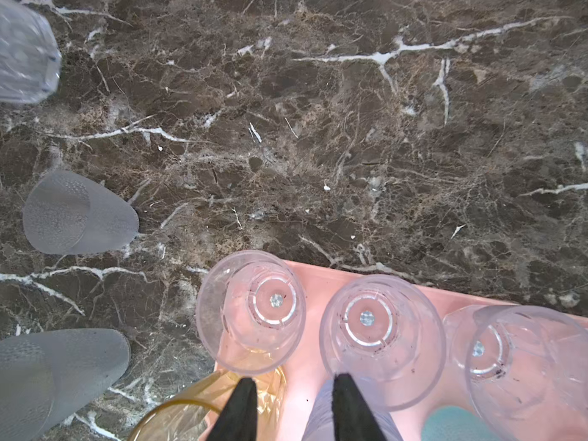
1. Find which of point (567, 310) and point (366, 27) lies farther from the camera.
Point (366, 27).
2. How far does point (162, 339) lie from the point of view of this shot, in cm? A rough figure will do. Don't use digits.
Thirty-one centimetres.
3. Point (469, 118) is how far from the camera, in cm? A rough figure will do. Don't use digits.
Thirty centimetres.
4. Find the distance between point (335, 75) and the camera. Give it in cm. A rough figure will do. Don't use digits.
Thirty-three centimetres.
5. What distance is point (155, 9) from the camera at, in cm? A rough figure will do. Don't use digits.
Thirty-eight centimetres.
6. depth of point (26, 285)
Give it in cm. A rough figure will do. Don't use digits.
Thirty-five centimetres.
